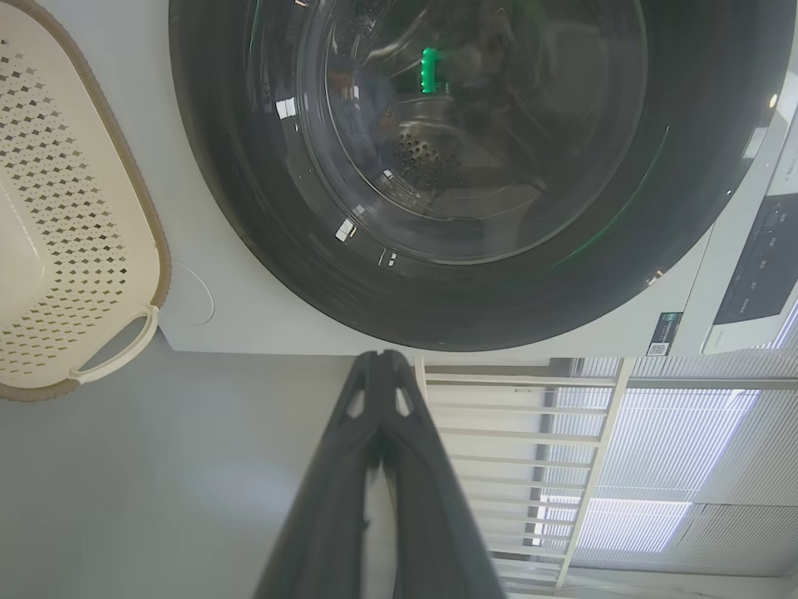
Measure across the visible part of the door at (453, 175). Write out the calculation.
Actual size ≈ 45.2 cm
Edges: (203, 175), (743, 175)
Size in pixels = 743 - 203 = 540 px
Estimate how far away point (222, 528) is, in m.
0.721
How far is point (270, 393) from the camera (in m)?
0.922
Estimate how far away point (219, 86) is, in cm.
33.2
